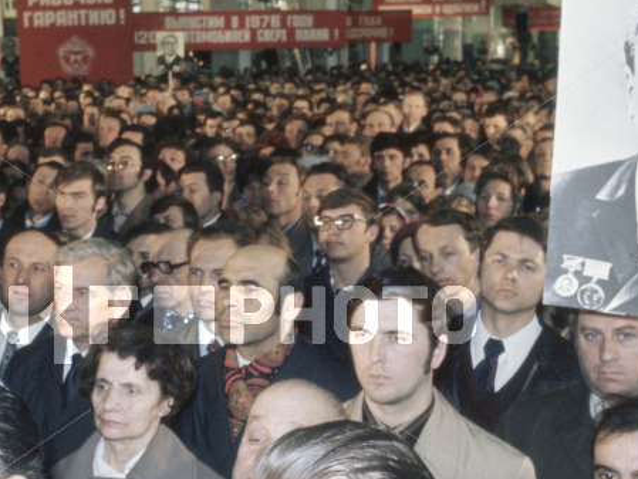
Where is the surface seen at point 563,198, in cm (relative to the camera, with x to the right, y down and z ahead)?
(66, -11, 262)

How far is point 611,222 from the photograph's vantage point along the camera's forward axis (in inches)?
101

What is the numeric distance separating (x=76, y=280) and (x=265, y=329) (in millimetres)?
792

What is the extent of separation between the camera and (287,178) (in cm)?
615

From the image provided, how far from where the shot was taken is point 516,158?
266 inches

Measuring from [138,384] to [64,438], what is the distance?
2.67ft

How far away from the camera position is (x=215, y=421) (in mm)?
3442

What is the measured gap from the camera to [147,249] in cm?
462

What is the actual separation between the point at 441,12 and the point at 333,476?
2219 cm

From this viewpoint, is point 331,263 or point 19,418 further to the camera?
point 331,263

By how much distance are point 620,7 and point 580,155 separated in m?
0.39

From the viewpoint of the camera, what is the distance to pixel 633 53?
8.47 ft

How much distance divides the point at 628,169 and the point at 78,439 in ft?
6.99

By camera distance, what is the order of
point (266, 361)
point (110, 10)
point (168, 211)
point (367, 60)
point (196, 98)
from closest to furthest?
point (266, 361), point (168, 211), point (110, 10), point (196, 98), point (367, 60)

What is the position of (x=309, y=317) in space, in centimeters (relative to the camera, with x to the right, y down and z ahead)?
(-5, 37, 434)

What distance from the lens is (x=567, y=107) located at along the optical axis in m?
2.64

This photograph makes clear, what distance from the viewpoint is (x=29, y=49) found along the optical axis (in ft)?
29.8

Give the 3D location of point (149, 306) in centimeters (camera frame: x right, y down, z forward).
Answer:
(-83, 33, 448)

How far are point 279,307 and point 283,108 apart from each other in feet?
35.5

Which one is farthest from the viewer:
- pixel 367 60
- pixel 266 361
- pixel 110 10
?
pixel 367 60

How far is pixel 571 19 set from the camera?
2.65 metres

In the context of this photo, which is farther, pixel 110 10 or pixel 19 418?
pixel 110 10
